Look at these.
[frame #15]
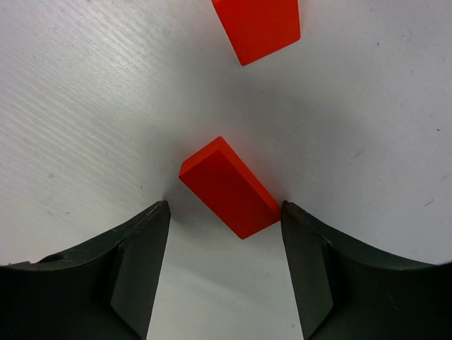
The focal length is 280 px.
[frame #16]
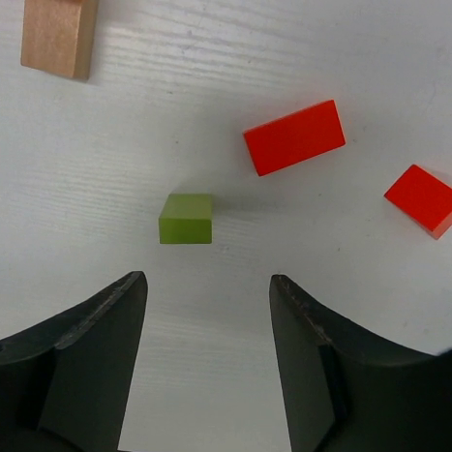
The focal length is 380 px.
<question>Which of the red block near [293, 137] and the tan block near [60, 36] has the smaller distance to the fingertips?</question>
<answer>It's the red block that's closer.</answer>
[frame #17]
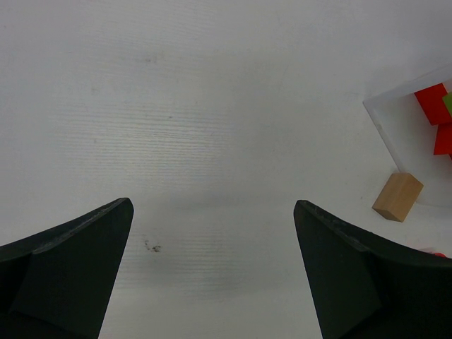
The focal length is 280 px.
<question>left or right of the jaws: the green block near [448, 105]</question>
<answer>Right, no doubt.</answer>
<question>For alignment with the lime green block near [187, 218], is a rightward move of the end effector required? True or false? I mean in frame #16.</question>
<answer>false</answer>
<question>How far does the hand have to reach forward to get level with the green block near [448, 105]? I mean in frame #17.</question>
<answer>I'd say 6.9in.</answer>
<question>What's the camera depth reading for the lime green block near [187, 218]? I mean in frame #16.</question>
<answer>It's 6.8in away.</answer>
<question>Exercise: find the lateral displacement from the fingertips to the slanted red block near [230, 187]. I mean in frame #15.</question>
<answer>Roughly 0.1in to the right.</answer>
